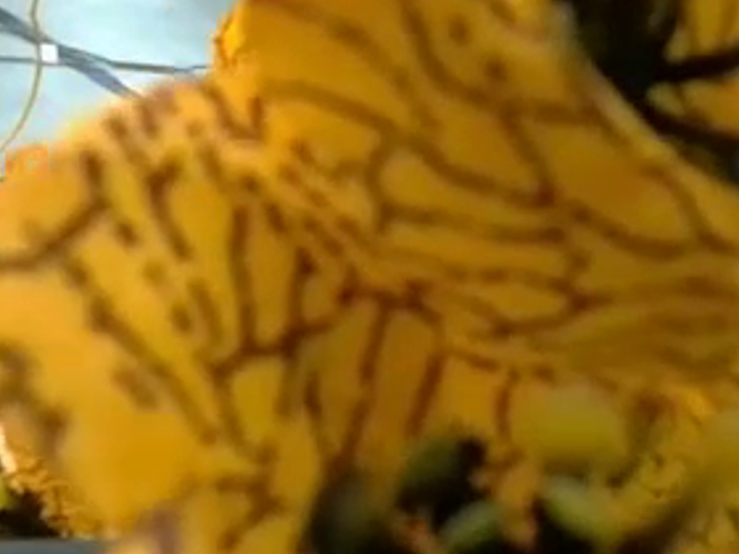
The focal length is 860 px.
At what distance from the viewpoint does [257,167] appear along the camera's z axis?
0.197ft

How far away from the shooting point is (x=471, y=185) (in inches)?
2.29

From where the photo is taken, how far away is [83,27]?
106.56 inches

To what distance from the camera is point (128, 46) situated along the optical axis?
2.667m

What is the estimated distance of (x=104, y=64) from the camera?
253.4 centimetres

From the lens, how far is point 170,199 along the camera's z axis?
0.057 m

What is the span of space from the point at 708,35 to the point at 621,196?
12 mm

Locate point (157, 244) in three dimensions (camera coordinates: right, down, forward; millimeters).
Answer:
(-14, -2, 57)

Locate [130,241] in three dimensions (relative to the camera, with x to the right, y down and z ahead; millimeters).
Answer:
(-16, -2, 56)

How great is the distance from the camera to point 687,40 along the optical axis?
0.056m

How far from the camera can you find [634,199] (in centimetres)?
5.6

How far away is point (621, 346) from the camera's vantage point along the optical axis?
0.207 feet

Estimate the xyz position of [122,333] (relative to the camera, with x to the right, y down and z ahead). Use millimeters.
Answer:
(-16, 4, 56)
